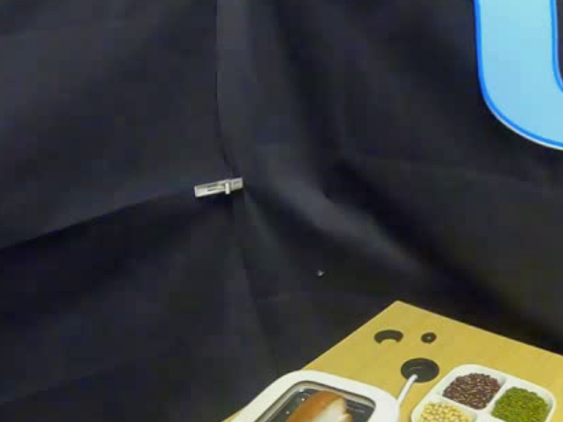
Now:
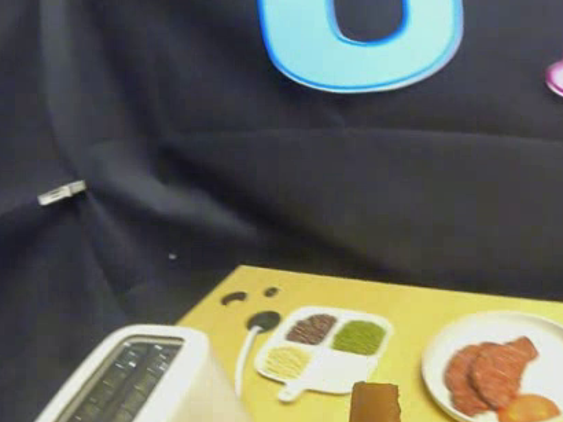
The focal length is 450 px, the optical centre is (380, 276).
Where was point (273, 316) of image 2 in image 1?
[431, 366]
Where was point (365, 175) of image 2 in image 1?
[558, 236]
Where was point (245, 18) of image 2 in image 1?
[457, 44]
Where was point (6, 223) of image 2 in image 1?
[154, 208]
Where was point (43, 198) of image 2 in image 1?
[198, 190]
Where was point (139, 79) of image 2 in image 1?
[324, 86]
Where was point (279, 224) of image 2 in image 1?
[446, 267]
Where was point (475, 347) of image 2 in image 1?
out of view
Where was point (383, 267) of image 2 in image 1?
[549, 331]
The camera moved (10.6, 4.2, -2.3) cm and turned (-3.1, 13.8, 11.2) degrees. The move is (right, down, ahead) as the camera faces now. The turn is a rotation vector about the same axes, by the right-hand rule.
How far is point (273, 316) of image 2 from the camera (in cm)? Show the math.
Same point in image 1: (431, 366)
Lens distortion: too large to triangulate
Depth by eye ~ 67.5 cm
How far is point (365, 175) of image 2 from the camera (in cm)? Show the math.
Same point in image 1: (558, 236)
Lens distortion: too large to triangulate
Depth by eye ~ 67.5 cm
